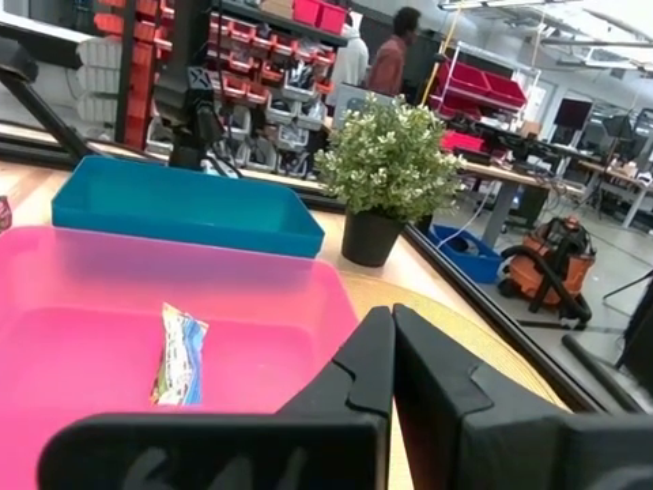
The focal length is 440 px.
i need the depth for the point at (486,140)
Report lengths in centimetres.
332.3
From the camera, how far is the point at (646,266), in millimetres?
4232
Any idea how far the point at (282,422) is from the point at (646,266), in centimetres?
528.9
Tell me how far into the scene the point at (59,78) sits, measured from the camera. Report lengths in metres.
3.233
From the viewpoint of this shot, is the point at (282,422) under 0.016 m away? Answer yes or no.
No
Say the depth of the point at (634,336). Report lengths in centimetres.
231.7
